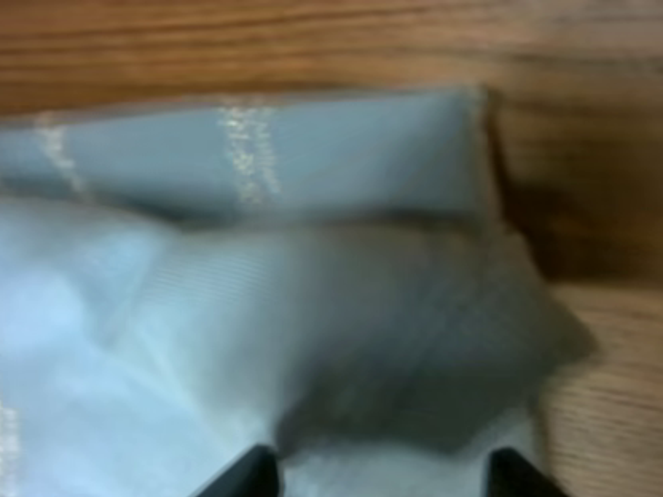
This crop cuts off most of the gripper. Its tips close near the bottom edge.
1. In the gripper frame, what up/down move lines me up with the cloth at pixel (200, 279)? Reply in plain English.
The gripper's vertical error to the cloth at pixel (200, 279), expressed in its own frame, is 2.0 cm up.
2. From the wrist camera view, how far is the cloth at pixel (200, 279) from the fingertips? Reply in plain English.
Measured at the fingertips, my distance to the cloth at pixel (200, 279) is 6.4 cm.
